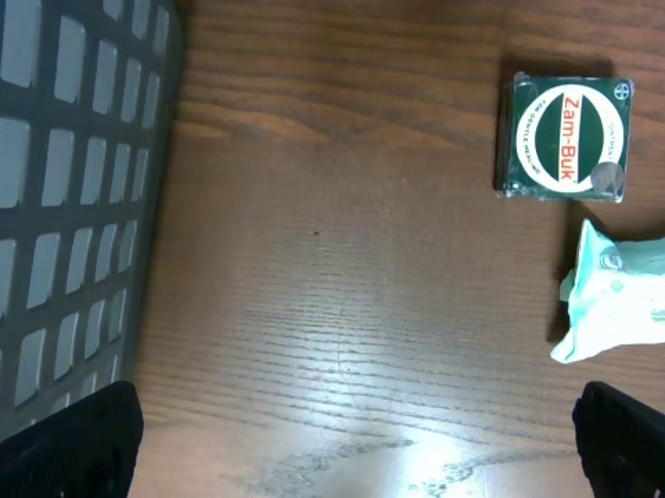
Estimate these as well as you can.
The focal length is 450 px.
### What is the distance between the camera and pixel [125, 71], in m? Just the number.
0.201

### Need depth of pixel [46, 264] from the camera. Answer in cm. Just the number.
16.7

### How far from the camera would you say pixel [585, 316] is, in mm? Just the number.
231

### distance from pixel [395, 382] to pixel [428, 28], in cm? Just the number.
21.0

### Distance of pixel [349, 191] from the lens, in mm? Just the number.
267

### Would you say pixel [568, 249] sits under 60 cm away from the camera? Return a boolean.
true

